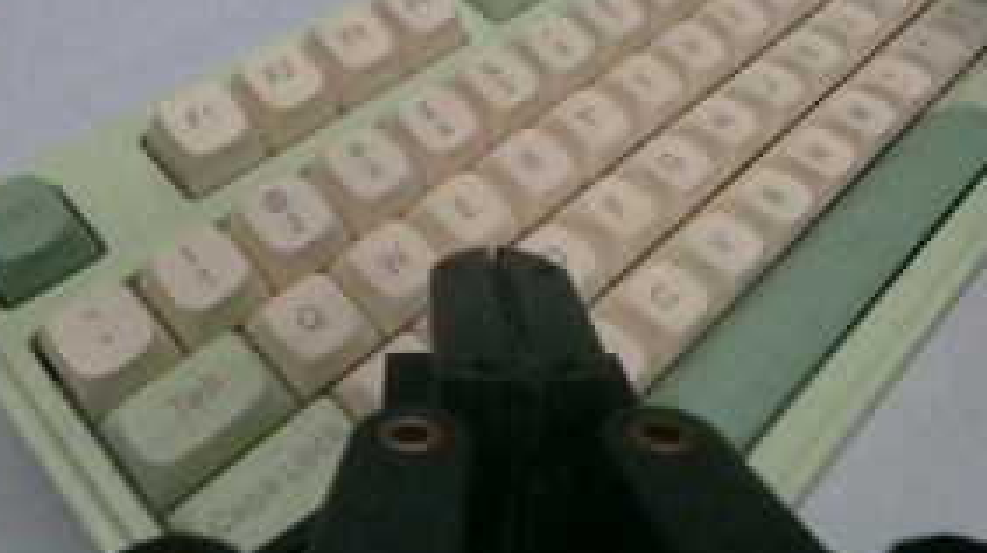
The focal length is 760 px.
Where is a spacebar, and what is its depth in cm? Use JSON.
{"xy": [740, 372], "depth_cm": 13.5}
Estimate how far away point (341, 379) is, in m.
0.13
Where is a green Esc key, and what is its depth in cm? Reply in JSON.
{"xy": [29, 243], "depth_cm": 12.9}
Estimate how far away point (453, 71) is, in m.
0.17
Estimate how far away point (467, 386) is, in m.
0.07
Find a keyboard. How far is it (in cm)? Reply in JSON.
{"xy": [740, 85], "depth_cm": 17.5}
